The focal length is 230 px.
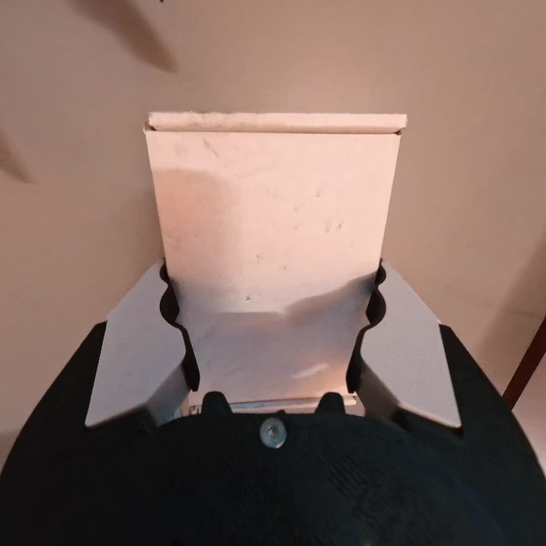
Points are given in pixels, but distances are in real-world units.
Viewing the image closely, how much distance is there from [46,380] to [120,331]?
0.183m

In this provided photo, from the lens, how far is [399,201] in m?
0.159

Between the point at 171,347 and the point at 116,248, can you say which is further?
the point at 116,248

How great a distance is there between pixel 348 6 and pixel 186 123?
11.7cm

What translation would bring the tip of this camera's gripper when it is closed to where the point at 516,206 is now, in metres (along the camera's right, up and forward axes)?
(0.177, 0.034, 0.014)

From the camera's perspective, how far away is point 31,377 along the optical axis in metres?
0.183

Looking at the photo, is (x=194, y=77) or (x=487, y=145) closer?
(x=194, y=77)

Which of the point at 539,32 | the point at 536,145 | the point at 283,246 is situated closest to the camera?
the point at 283,246

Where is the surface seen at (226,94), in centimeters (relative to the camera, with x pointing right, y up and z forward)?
(-2.6, 10.2, 13.1)

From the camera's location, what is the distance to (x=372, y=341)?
7.5cm

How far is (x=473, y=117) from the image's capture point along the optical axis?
0.145m

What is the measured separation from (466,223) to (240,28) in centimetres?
19.1

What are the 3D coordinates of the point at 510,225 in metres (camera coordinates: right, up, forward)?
(0.178, 0.035, 0.172)

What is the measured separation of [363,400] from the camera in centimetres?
7.1

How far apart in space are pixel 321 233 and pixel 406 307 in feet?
0.153

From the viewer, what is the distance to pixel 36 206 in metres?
0.142

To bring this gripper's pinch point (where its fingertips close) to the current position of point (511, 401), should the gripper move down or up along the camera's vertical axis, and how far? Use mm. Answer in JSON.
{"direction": "down", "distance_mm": 148}

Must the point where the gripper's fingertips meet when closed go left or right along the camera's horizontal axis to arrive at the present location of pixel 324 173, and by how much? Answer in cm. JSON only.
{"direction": "right", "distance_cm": 2.2}

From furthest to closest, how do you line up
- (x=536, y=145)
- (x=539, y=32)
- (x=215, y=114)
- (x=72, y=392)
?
1. (x=536, y=145)
2. (x=539, y=32)
3. (x=215, y=114)
4. (x=72, y=392)

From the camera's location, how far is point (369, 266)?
0.115 meters

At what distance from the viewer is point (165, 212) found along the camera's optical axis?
0.325 feet

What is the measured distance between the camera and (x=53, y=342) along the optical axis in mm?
175

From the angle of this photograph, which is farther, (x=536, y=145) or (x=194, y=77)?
(x=536, y=145)

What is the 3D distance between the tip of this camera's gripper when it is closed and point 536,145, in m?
0.190

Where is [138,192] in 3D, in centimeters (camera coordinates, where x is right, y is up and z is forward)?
(-8.5, 5.1, 14.4)

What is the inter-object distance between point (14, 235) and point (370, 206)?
214 mm

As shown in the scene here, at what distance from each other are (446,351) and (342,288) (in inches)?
2.06
